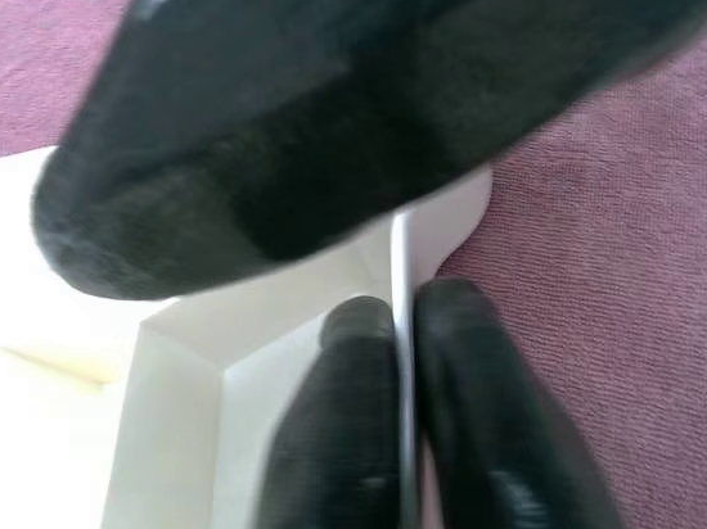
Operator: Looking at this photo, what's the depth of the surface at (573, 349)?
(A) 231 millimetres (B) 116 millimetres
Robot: B
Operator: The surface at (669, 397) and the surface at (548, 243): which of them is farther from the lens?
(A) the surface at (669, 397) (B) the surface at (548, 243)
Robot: B
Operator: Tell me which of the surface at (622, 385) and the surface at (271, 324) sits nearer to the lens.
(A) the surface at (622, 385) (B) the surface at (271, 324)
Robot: A
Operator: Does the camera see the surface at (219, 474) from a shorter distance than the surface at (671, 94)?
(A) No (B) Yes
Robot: A
